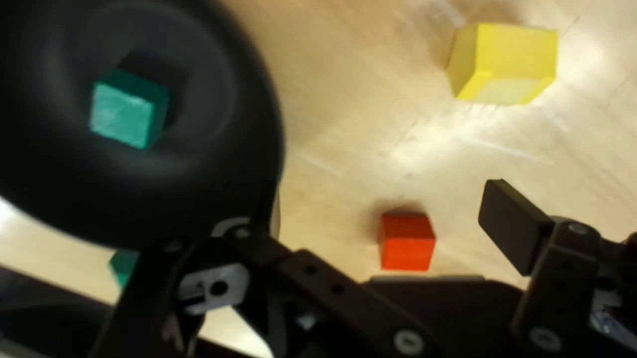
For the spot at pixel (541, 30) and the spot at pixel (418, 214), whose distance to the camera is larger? spot at pixel (418, 214)
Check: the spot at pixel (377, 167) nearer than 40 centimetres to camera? yes
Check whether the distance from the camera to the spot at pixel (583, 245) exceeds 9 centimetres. yes
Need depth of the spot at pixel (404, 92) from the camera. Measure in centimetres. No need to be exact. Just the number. 23
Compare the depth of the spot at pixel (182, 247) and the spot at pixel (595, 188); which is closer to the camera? spot at pixel (182, 247)
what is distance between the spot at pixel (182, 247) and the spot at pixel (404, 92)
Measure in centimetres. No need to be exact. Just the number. 17
